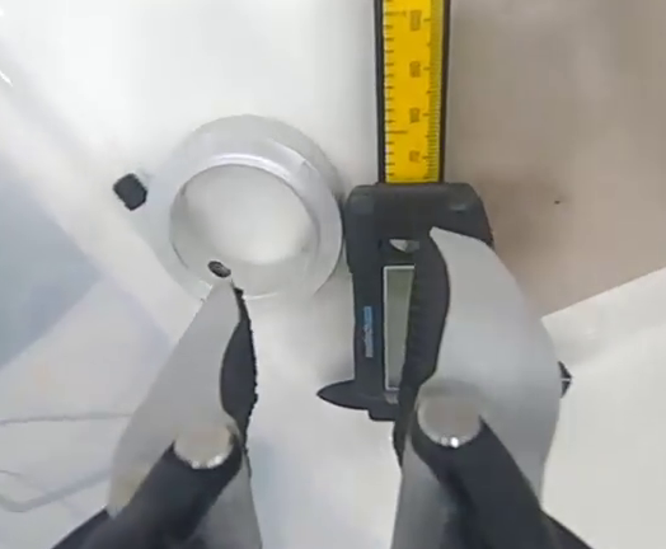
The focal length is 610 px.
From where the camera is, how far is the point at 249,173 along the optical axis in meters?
0.153

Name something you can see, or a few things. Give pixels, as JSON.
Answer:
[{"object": "silver metal ring", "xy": [248, 206]}]

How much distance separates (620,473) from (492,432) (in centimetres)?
14.7

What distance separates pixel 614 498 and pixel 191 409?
0.179 m

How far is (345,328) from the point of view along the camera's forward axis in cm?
17.8

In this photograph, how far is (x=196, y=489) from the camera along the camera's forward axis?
79 millimetres

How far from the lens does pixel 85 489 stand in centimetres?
22.1

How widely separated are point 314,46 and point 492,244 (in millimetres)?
63

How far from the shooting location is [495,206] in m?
0.157

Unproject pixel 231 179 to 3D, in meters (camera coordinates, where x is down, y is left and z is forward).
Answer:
(-0.024, 0.025, 0.154)

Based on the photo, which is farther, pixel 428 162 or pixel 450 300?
pixel 428 162

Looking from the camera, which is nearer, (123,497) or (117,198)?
(123,497)

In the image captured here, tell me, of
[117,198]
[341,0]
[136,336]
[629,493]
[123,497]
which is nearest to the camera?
[123,497]

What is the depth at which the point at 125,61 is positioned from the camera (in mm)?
143

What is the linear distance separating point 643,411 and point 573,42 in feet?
0.386

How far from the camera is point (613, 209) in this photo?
6.12 inches

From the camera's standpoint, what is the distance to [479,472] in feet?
0.263

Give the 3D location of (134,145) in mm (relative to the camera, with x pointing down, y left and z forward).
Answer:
(-32, 50, 153)
